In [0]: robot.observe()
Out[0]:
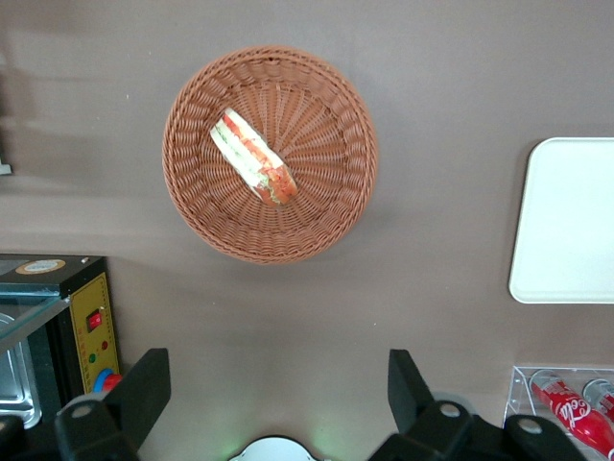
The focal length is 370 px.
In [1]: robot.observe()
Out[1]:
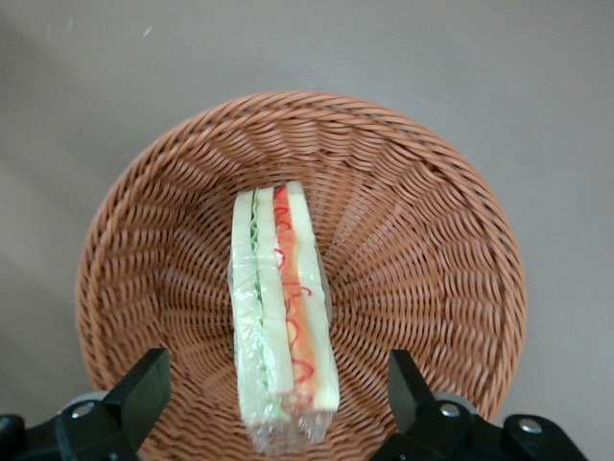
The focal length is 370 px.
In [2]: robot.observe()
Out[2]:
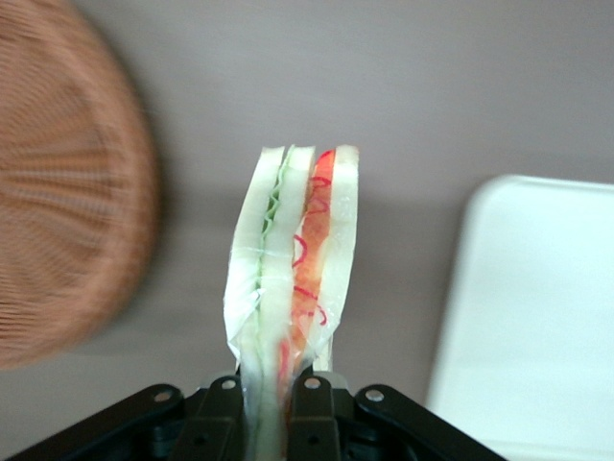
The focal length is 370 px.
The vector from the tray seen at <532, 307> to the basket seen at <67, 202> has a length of 38.7 cm.
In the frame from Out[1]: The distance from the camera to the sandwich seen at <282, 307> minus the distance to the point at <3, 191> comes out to -9.3 cm.
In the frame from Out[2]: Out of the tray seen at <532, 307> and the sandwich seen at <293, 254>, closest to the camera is the sandwich.
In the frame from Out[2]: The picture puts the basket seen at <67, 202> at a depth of 28.5 cm.
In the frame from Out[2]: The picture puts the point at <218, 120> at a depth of 28.2 cm.
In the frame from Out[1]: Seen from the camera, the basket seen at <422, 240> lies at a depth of 27.7 cm.
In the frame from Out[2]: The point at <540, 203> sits 29.2 cm from the camera.
